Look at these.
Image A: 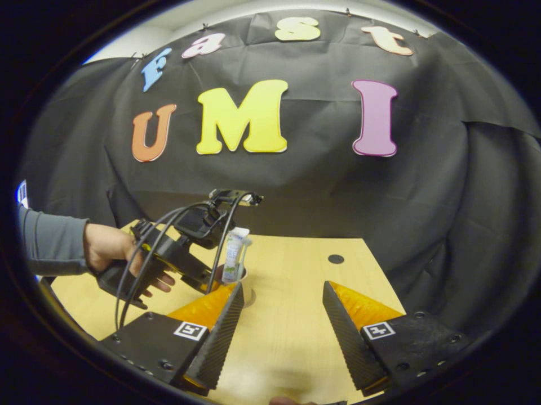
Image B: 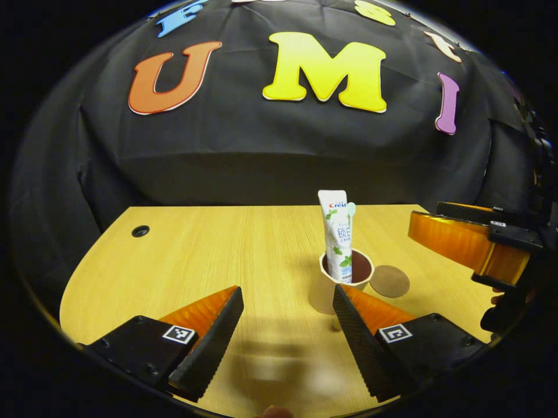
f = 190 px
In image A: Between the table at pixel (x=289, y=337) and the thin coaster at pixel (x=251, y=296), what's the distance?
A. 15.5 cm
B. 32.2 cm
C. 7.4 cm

A

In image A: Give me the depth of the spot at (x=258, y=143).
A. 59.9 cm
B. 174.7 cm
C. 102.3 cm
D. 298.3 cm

A

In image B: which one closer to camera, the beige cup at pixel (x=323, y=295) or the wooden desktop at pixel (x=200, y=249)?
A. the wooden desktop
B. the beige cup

B

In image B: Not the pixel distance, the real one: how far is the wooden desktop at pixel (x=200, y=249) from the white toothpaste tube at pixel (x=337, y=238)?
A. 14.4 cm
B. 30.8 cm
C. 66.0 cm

B

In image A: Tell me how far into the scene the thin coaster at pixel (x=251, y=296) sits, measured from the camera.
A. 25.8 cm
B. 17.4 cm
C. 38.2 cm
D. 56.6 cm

C

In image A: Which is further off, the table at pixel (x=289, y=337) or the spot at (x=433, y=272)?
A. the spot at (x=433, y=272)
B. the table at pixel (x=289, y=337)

A

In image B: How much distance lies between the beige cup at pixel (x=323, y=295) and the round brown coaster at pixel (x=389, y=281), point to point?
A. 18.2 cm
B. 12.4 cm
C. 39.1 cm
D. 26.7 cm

A

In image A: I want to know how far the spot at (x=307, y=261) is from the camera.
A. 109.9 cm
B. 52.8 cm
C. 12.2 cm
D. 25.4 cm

B

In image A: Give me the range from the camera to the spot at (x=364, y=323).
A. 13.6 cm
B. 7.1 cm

B

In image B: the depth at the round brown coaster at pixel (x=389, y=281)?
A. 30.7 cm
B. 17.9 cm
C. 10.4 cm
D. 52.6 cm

A

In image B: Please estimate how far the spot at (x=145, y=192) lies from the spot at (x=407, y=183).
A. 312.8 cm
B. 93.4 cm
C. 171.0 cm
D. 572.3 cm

B

